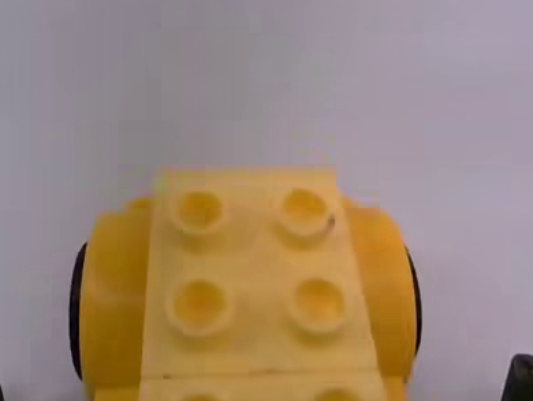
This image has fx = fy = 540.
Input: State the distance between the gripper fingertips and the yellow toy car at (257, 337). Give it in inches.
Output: About 1.1 in
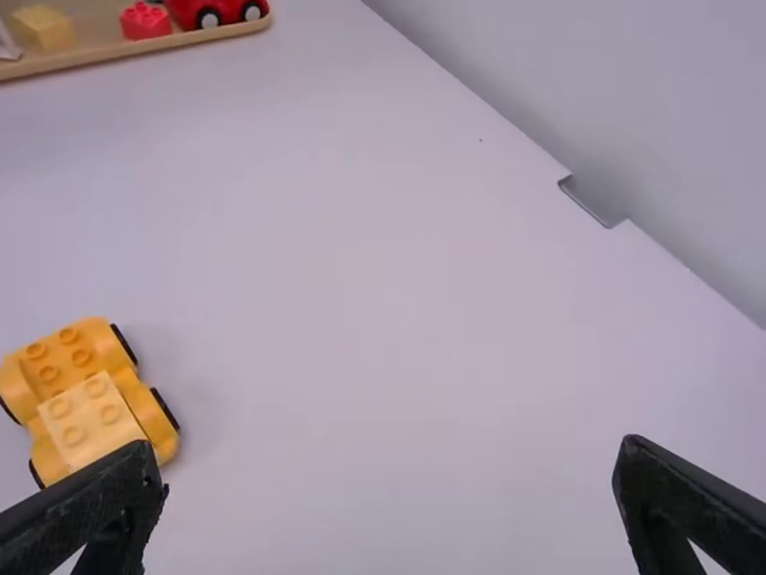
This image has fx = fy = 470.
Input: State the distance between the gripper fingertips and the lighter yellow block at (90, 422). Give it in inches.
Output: About 7.0 in
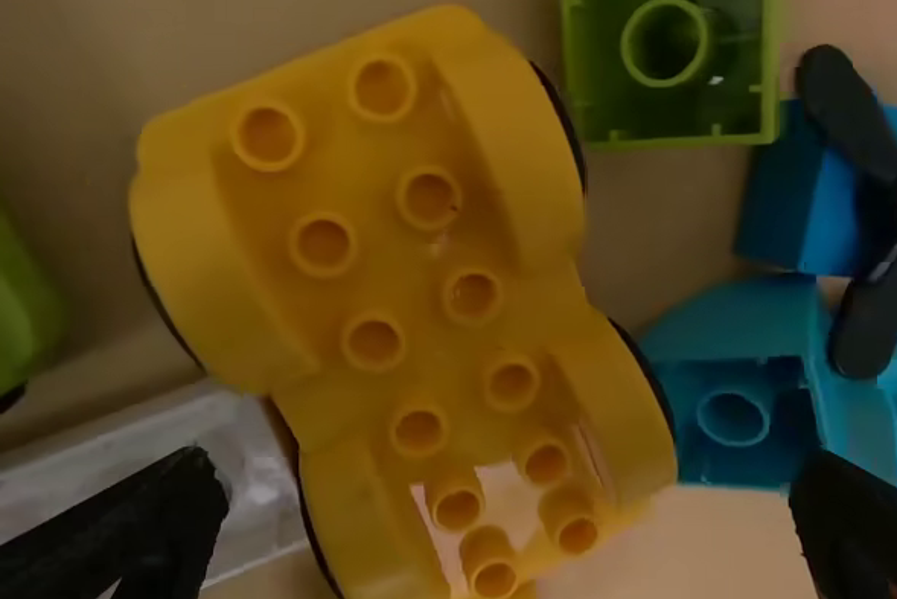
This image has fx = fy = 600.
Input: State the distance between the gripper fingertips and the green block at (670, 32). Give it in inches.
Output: About 3.1 in
